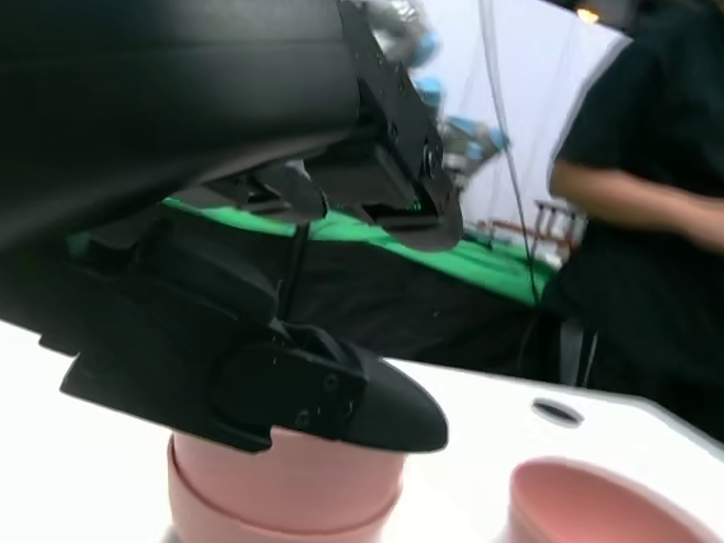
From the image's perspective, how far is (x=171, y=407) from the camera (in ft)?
0.322

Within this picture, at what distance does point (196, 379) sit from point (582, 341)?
89.4 cm

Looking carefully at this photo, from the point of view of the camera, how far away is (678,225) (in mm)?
759

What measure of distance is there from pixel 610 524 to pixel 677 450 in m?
0.339

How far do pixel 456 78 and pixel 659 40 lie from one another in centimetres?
133.6

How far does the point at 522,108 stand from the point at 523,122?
59 millimetres

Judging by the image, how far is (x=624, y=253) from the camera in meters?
0.866

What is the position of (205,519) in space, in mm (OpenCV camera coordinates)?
(-65, 102, 210)

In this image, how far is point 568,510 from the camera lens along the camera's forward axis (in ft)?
1.066

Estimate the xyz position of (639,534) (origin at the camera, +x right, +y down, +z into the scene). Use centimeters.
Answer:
(17.3, 16.4, 31.2)

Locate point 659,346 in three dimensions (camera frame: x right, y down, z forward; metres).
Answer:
(0.484, 0.122, 0.810)

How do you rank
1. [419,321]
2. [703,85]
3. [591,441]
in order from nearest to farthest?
[591,441] < [703,85] < [419,321]

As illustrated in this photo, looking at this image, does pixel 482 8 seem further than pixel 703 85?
Yes

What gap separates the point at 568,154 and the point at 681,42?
0.231 m

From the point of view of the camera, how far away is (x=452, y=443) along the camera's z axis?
453 millimetres

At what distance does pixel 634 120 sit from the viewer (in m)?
0.801

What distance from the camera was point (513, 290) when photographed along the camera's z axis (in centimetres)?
97.9

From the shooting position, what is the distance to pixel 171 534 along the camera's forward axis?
0.868 feet

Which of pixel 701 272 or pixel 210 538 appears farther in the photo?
pixel 701 272

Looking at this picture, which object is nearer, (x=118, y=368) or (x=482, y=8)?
(x=118, y=368)

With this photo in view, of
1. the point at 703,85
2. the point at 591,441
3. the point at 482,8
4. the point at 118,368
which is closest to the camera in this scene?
the point at 118,368

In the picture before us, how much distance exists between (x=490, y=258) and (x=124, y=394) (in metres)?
1.096

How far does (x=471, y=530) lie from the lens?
335mm
